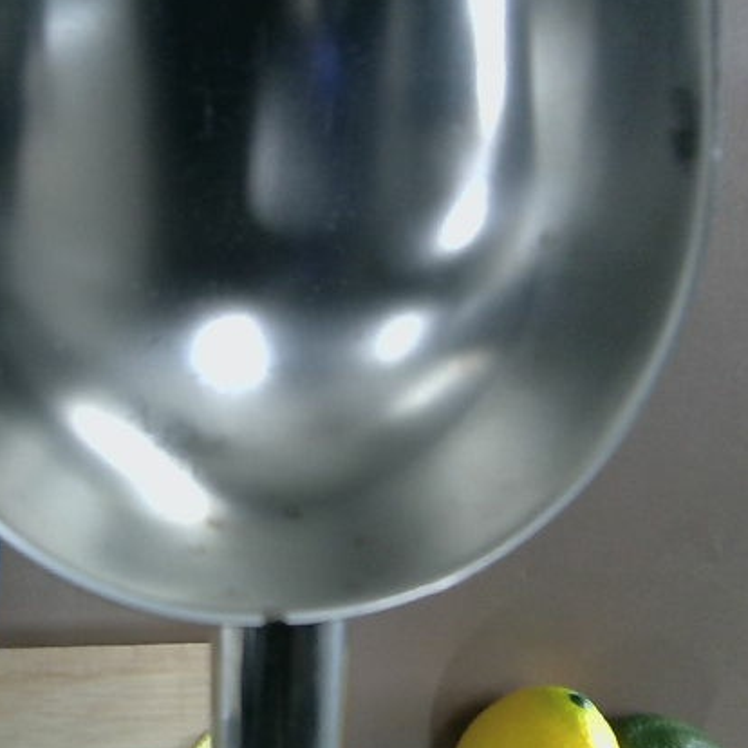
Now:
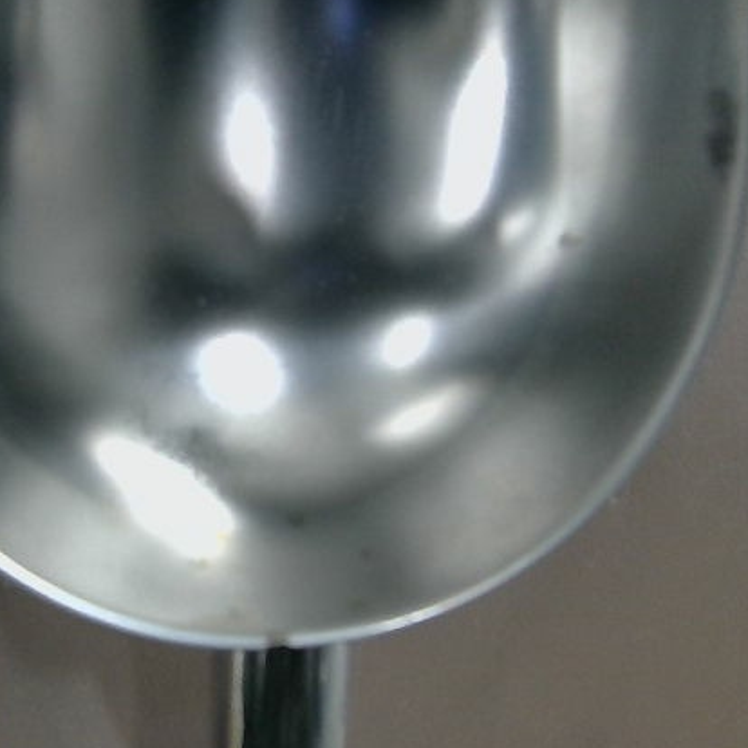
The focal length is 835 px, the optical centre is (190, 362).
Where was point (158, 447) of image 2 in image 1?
moved
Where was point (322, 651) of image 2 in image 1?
on the gripper
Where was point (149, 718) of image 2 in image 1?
hidden
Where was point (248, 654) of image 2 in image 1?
on the gripper
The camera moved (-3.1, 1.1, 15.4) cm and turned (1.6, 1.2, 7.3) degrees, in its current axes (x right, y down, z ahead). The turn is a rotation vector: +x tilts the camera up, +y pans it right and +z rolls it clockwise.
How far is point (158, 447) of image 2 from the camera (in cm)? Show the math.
Same point in image 1: it moved, so can't triangulate
Depth by eye ≈ 11.0 cm
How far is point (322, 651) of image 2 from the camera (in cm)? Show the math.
Same point in image 1: it moves with the camera, so can't triangulate
Depth by eye ≈ 10.4 cm
